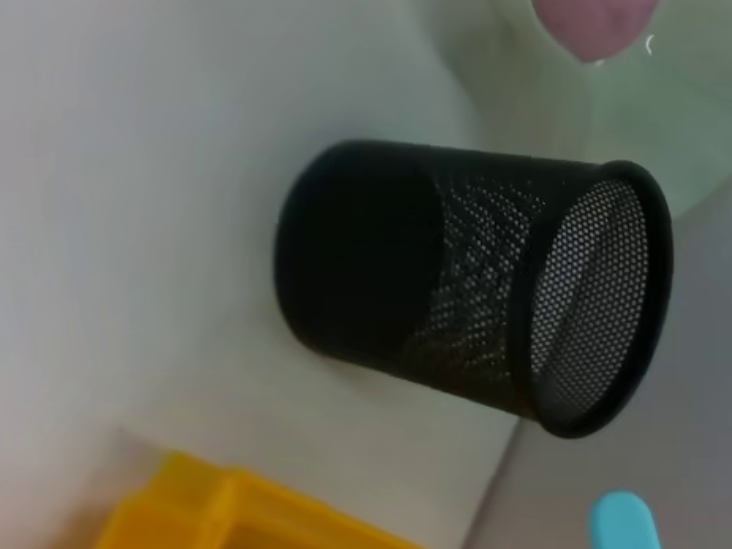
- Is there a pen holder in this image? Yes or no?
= Yes.
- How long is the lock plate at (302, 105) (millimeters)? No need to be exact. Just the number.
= Not in the image.
